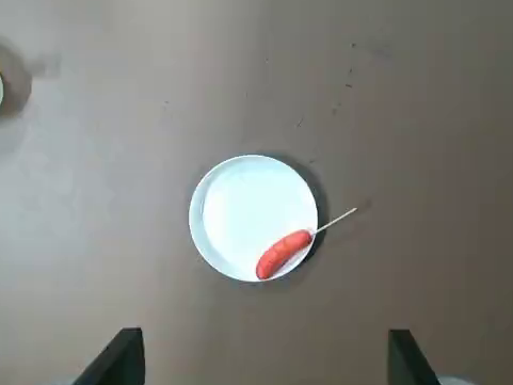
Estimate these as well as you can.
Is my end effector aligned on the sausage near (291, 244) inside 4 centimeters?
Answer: no
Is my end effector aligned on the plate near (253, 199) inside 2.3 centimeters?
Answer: no
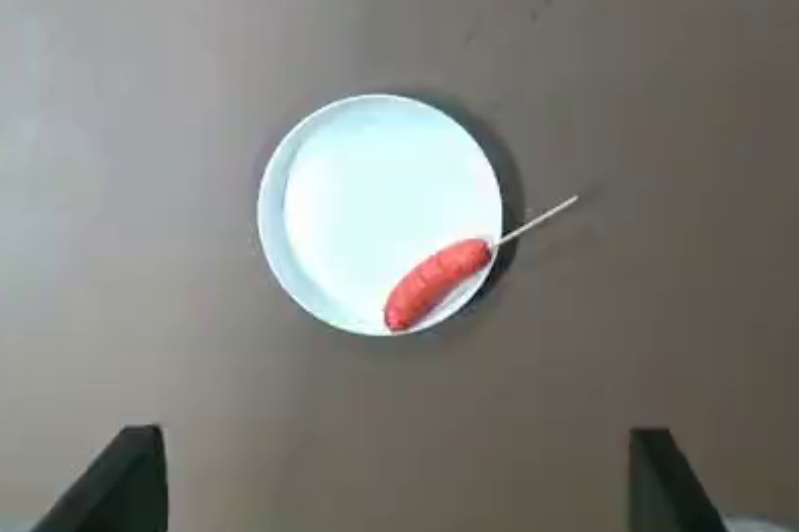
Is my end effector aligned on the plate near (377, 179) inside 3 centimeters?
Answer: no
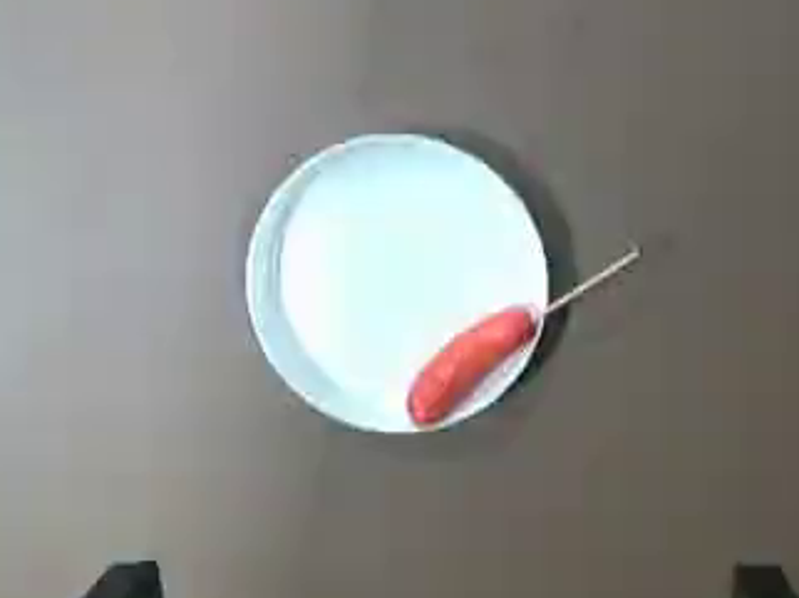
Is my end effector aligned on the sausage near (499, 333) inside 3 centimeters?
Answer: no
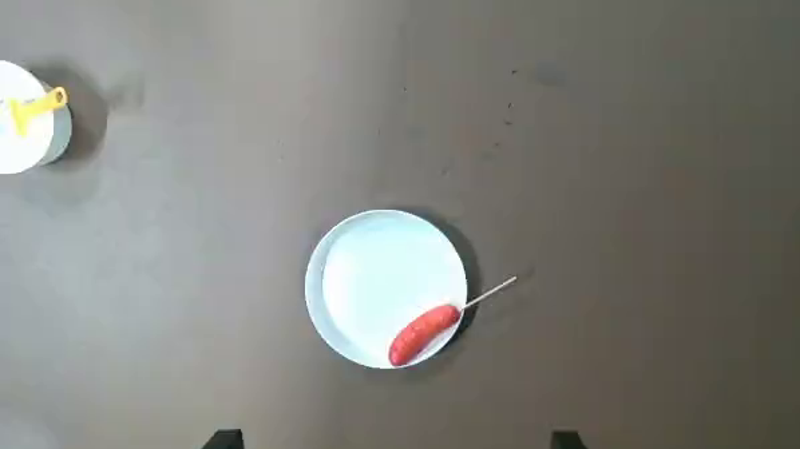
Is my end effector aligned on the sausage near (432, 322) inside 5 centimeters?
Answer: no
